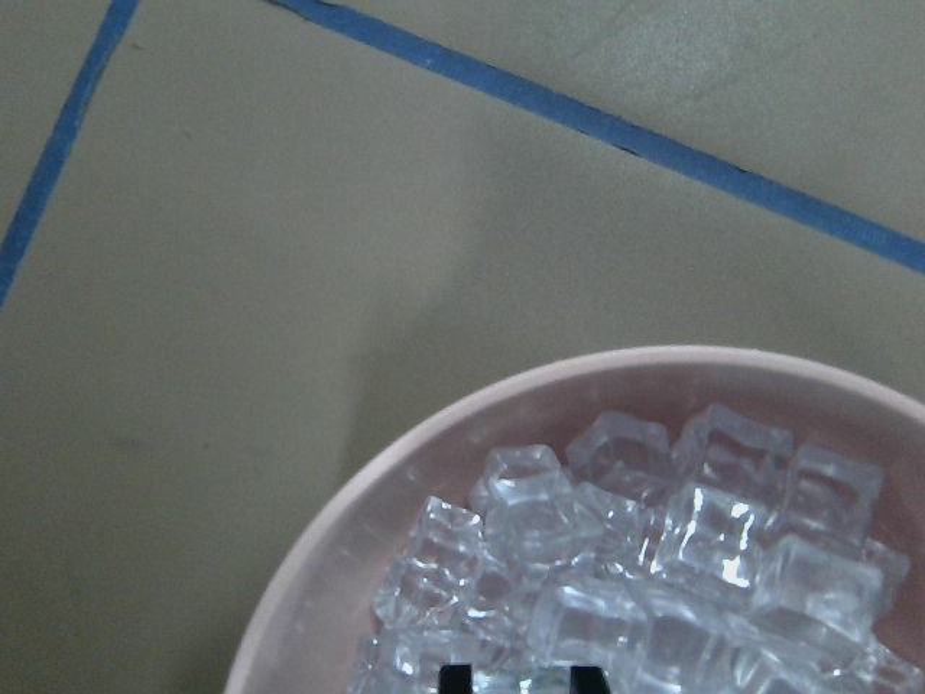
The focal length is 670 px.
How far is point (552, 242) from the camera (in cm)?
24.0
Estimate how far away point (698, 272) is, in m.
0.237
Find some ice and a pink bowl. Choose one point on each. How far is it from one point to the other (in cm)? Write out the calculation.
Ice: pixel (622, 454), depth ≈ 19.1 cm
Pink bowl: pixel (312, 613), depth ≈ 16.7 cm
Offset in the image plane ≈ 9.0 cm
Depth offset = 19.1 - 16.7 = 2.4 cm
Distance = √(offset in the image plane² + depth offset²) = √(9.0² + 2.4²) = 9.3 cm
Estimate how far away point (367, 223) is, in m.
0.243
